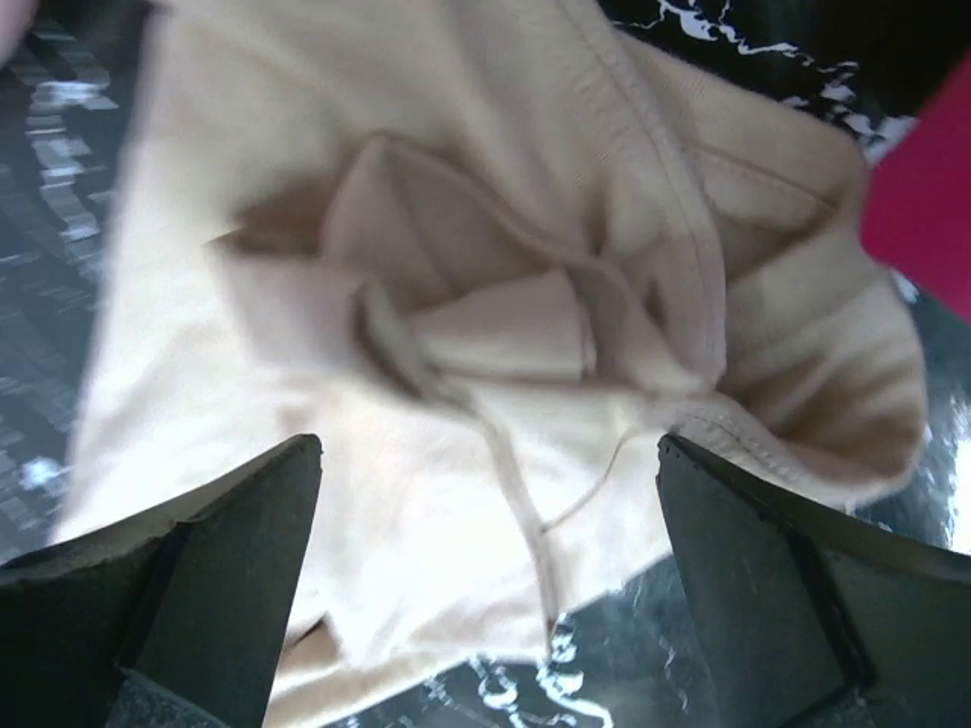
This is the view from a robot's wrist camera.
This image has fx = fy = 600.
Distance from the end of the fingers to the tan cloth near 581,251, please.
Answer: 5.4 cm
